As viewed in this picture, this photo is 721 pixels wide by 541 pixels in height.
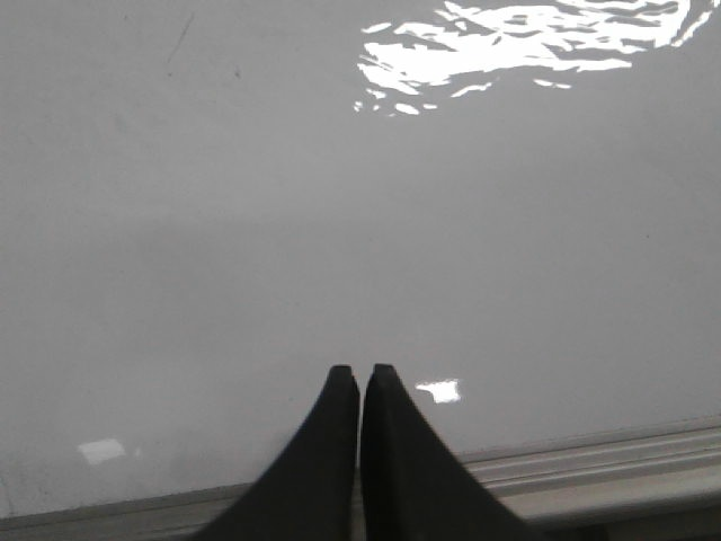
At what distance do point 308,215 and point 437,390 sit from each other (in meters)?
0.064

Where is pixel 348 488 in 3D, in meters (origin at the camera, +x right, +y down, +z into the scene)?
(-0.002, 0.031, 0.071)

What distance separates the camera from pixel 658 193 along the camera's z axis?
16.8 centimetres

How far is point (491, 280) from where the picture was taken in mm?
166

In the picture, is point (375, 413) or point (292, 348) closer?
point (375, 413)

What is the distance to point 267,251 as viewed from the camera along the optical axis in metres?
0.169

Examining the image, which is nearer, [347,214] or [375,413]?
[375,413]

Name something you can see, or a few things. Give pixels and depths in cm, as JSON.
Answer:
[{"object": "bare whiteboard", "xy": [339, 227], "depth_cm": 16.9}]

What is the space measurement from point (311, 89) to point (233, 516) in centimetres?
13.7

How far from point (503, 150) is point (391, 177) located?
0.035 metres

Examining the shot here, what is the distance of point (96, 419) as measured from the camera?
0.531 feet

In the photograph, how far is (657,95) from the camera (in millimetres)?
172

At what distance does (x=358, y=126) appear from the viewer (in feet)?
0.570

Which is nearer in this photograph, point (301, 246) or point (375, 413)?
point (375, 413)

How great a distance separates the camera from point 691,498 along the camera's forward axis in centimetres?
12.9

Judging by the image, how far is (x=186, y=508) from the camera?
148mm

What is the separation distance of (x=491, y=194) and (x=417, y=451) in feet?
0.344

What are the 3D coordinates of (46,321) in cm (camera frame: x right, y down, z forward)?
(-9.4, 2.2, 16.7)
